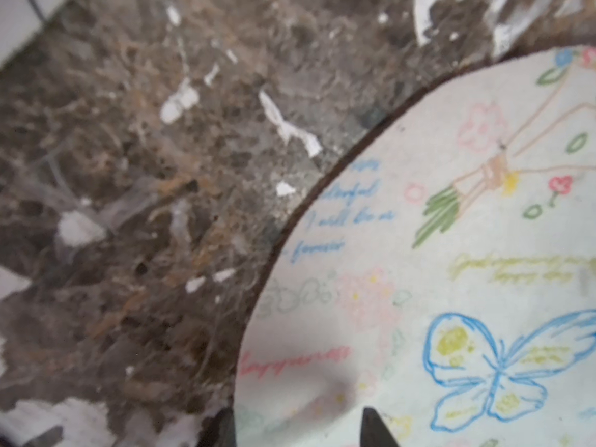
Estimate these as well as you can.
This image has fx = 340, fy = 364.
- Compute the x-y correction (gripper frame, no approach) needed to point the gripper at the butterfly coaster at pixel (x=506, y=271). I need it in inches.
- Right by 2.3 inches and up by 1.4 inches.
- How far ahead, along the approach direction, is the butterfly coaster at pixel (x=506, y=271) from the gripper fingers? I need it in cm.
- 2.0 centimetres.
